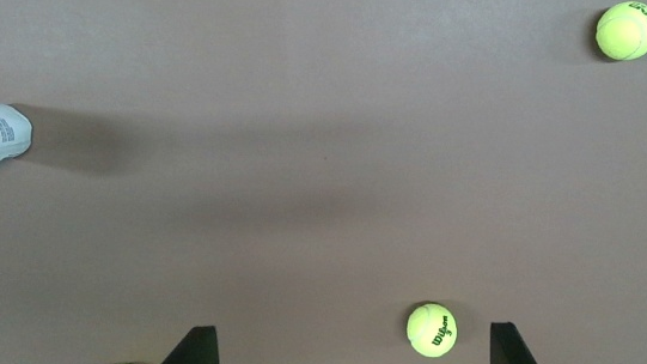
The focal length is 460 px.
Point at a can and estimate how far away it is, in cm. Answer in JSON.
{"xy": [11, 129], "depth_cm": 56.5}
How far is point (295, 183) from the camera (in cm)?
62.2
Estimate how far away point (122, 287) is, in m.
0.660
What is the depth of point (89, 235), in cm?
64.1
